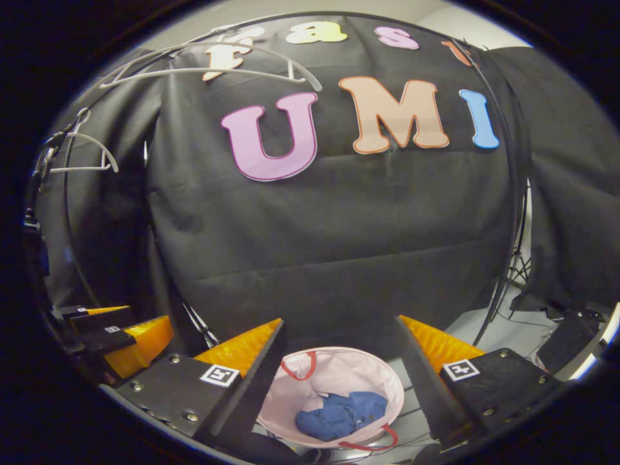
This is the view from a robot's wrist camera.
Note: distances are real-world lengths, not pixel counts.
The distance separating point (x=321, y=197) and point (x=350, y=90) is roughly 0.370 metres.
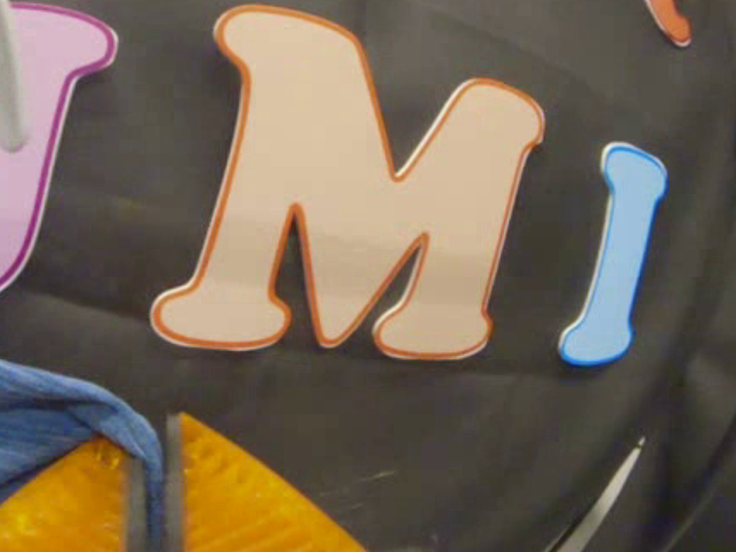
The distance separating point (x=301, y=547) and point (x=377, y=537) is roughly 0.468 metres.
